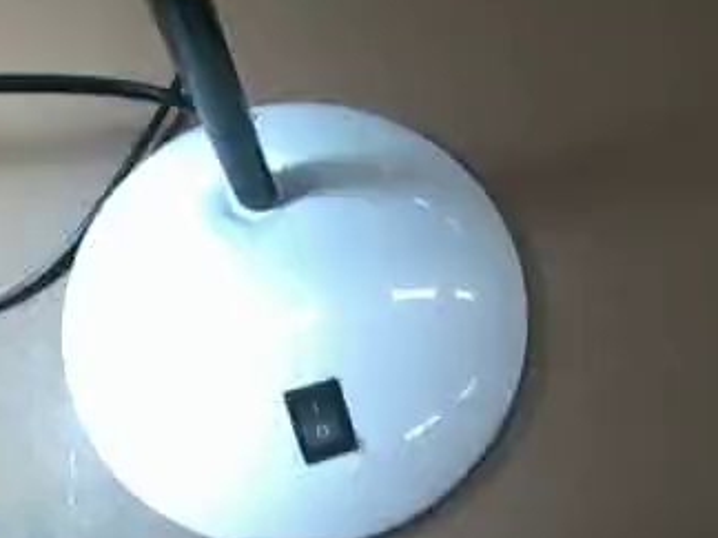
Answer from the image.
How far is the point at [419, 448] from where the picture was taken, in centimeters? Answer in JSON.
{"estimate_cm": 24.4}
Give an estimate of the distance between the point at [200, 479] and the switch at [322, 423]. Report lengths in centimeters. Answer in JSON.
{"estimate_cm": 3.9}
Measure the straight-line distance from the point at [681, 69] to the point at [495, 58]. Report lengths in centimeters. Answer in JSON.
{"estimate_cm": 6.3}
How far is the switch at [322, 423] from where the picture was taken, in centimeters? Answer in JSON.
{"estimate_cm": 24.5}
